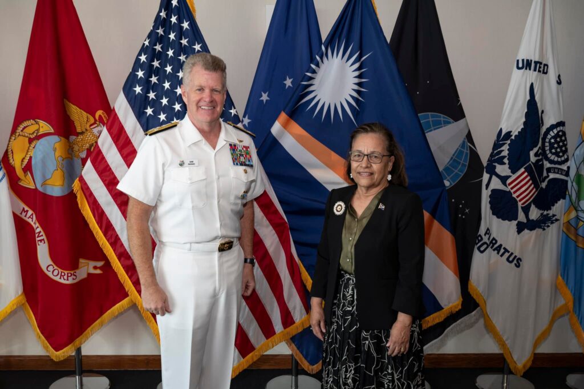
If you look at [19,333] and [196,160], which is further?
[19,333]

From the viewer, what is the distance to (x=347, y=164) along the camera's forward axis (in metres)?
1.80

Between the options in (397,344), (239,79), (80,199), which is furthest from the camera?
(239,79)

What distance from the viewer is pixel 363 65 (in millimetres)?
2359

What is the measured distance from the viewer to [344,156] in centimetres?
237

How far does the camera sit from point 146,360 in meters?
2.98

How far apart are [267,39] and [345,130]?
0.71 meters

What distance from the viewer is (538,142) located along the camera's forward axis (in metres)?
2.47

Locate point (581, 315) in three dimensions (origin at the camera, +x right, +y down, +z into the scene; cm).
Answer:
(160, 66, 249)

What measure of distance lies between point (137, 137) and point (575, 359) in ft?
10.3

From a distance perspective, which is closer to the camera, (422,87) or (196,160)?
(196,160)

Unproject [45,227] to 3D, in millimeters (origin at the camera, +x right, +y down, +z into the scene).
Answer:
(-1298, 174, 2383)

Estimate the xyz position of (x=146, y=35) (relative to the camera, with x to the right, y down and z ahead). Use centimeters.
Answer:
(-91, -99, 282)

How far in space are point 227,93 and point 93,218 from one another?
2.93 ft

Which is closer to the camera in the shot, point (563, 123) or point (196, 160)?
point (196, 160)

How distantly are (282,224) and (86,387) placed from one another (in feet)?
5.26

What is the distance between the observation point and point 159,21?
2.33m

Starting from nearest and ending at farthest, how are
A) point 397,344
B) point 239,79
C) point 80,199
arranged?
1. point 397,344
2. point 80,199
3. point 239,79

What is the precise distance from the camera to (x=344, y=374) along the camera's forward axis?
5.42ft

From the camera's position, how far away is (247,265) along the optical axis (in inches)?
78.6

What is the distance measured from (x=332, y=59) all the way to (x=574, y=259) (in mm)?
1726

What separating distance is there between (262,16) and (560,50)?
1.93 m

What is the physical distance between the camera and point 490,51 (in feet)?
9.58
